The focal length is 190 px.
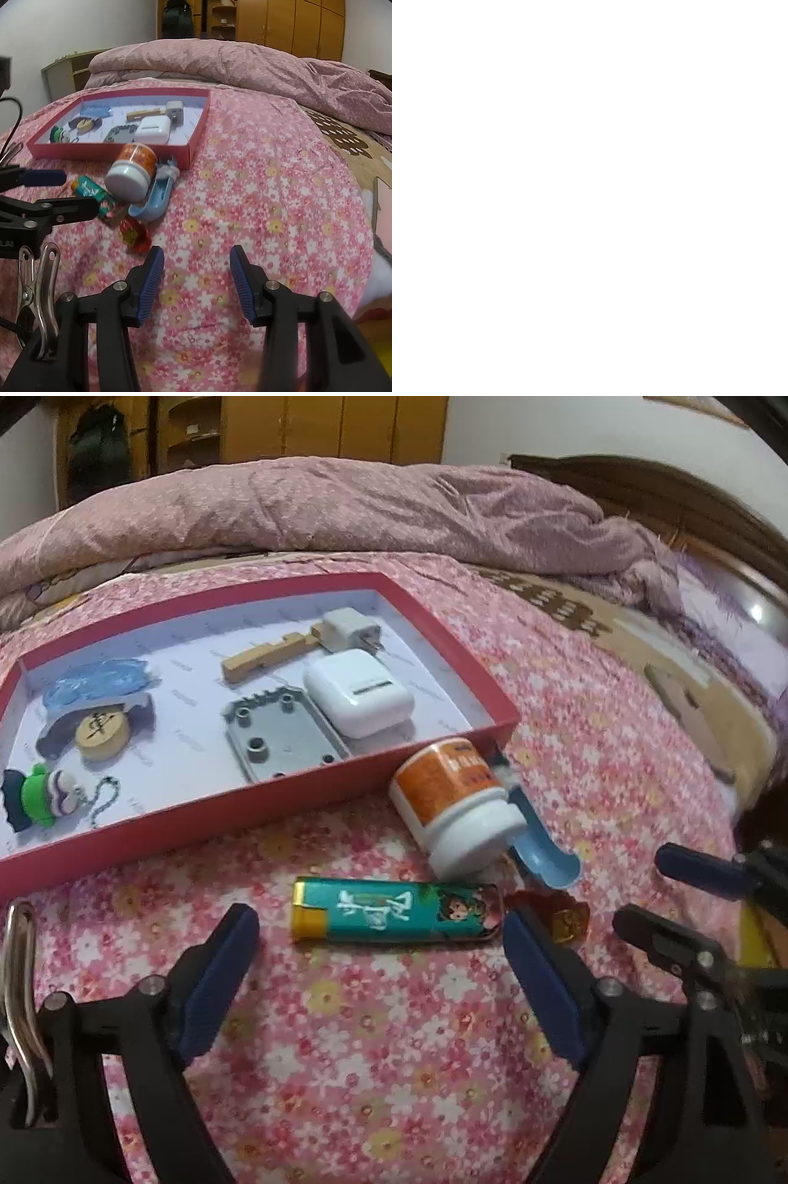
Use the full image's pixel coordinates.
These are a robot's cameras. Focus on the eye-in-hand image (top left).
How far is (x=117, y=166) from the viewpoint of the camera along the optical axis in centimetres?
15.0

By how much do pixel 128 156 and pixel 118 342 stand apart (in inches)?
5.69

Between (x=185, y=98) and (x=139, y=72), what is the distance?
607 mm

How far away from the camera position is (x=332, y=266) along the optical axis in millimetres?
119

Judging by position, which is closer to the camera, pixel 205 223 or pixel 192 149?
pixel 205 223

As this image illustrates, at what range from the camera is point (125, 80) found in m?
0.712

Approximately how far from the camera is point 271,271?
121 millimetres

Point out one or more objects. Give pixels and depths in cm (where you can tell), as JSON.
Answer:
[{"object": "crumpled pink blanket", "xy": [258, 66], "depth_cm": 55.1}, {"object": "phone", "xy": [388, 217]}]

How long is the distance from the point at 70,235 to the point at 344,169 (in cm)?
33.6

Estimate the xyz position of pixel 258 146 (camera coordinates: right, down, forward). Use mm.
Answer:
(73, -58, 203)

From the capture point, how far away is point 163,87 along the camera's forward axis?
0.938 ft

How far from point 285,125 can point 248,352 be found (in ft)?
1.116

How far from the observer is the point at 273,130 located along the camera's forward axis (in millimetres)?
253

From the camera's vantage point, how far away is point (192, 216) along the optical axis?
0.159 m

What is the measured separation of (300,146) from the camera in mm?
230

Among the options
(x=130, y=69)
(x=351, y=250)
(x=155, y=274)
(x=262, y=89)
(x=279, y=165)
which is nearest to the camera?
(x=155, y=274)

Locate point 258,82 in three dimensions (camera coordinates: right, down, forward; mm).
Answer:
(219, -404, 541)

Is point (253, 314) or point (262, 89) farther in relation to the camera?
point (262, 89)
